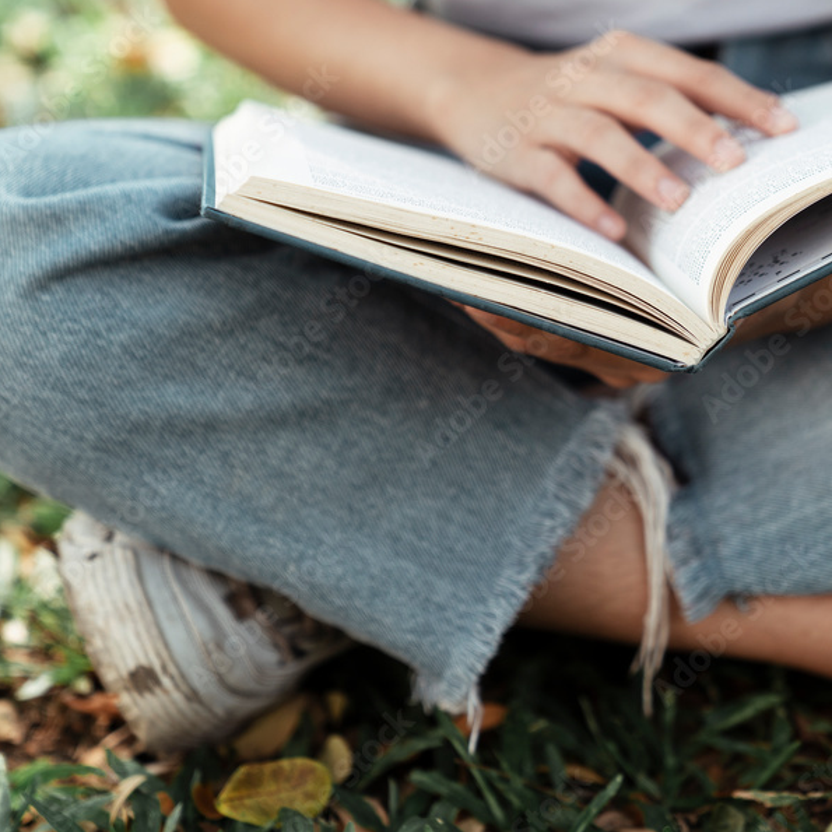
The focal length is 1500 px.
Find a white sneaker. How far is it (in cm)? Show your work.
Location: (183, 638)
Opposite edges: (60, 568), (290, 691)
Apparent size = sqrt((290 - 60)^2 + (691 - 568)^2) = 261 px
Actual size ≈ 8.9 cm
Depth = focal length * actual size / apparent size = 1500 * 8.9 / 261 = 51.1 cm
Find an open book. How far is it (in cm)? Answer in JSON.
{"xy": [685, 252], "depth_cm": 41.1}
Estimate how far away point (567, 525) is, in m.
0.513
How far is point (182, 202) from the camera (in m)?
0.502
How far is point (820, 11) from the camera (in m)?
0.599
